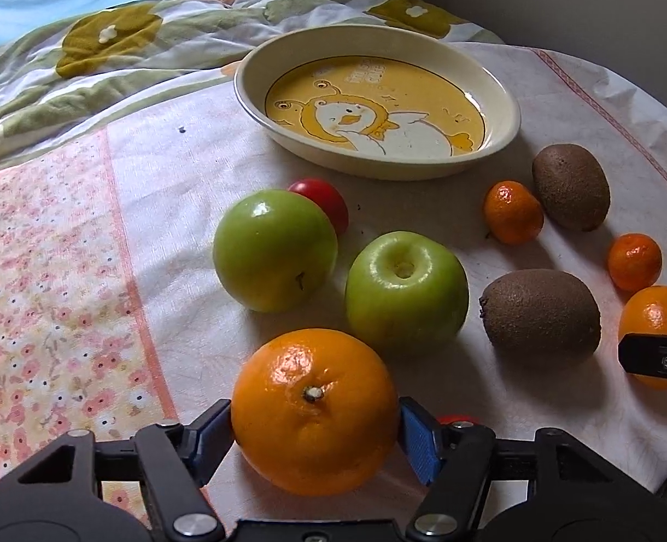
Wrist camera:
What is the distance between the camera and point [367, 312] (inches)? 6.3 inches
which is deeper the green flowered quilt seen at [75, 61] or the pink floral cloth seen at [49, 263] the green flowered quilt
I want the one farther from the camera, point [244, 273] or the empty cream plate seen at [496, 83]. the empty cream plate seen at [496, 83]
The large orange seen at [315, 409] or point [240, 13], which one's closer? the large orange seen at [315, 409]
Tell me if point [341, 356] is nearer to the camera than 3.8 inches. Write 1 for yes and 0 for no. 0
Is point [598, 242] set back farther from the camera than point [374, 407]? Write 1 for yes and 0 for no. 1
